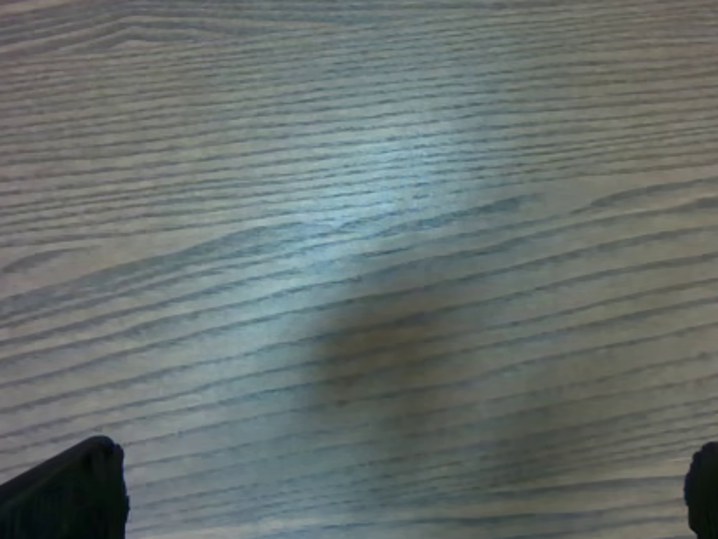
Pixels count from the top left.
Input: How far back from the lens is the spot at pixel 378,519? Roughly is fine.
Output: It's about 23 cm away.
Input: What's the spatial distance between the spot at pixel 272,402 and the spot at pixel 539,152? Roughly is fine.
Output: roughly 15 cm
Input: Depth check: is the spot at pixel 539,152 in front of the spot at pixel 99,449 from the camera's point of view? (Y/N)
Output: N.
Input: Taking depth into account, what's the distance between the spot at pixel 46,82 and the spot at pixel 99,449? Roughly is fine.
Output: Just about 20 cm.
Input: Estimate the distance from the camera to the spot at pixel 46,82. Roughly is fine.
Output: I'd estimate 24 cm.
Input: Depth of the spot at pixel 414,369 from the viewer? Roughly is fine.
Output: It's 23 cm away.
